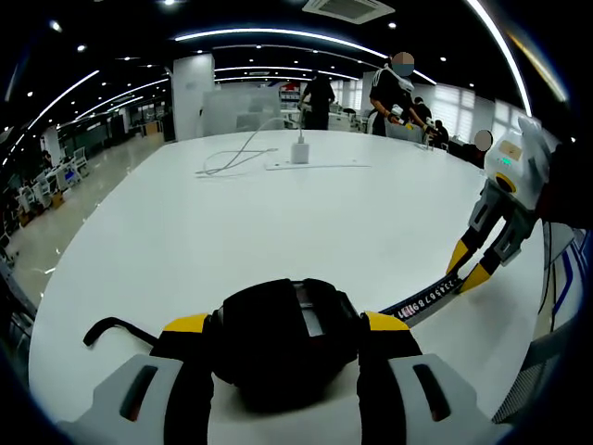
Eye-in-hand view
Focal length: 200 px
### Of pixel (409, 279) and the case seen at (288, 338), which is a longer way from the camera?
Pixel (409, 279)

### how far is pixel (400, 220) from the case seen at (288, 338) in real life
28.8 cm

### camera to pixel (151, 113) longer than camera to pixel (400, 220)? True or false?
True

### If I drew a straight line from pixel (338, 83) to pixel (409, 279), how long would it be?
685.2 cm

### Can you tell me whether pixel (450, 159) or pixel (263, 220) is closer to the camera?
Pixel (263, 220)

### Pixel (338, 83) vs pixel (170, 275), which is nearer the lens?
Pixel (170, 275)

